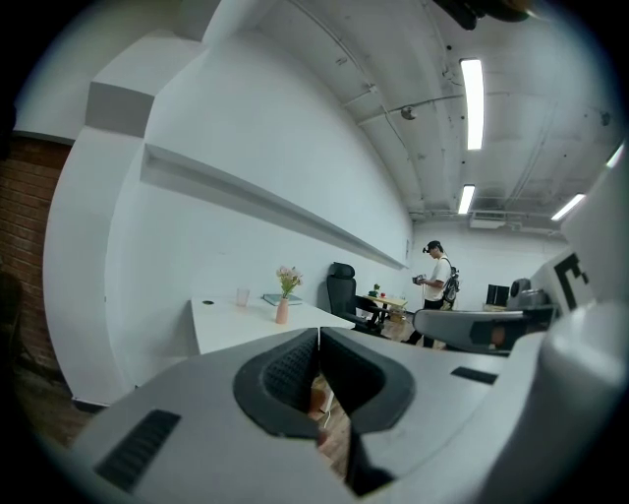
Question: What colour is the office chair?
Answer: Black.

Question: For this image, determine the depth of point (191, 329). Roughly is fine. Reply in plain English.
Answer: Looks like 2 ft.

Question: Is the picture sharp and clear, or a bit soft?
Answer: A bit soft and hazy.

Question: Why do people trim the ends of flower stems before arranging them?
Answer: A fresh cut helps the stems take up water, so the flowers last longer.

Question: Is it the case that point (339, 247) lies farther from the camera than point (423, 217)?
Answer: Nope

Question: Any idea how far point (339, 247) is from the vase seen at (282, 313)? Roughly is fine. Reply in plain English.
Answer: 4 ft or so.

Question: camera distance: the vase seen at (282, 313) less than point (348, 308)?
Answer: Yep

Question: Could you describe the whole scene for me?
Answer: This is a wide fisheye view of a white-walled room, with a gripper's jaws in the foreground. A white table holds flowers in a vase and a clear cup, and farther back there is a black office chair and another small table. A person in a cap and a light top stands in the background wearing a backpack.

